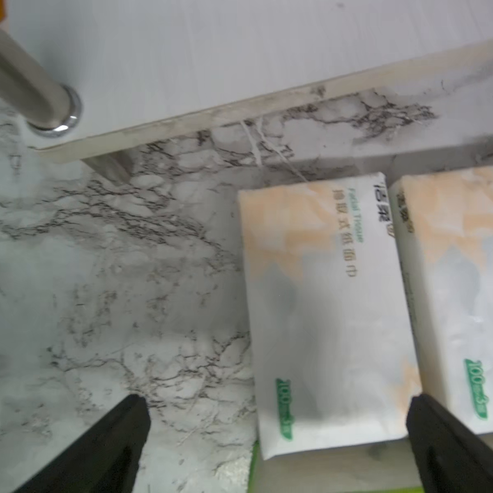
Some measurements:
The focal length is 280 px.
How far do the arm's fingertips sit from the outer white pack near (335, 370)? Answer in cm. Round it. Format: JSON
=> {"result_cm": 5}
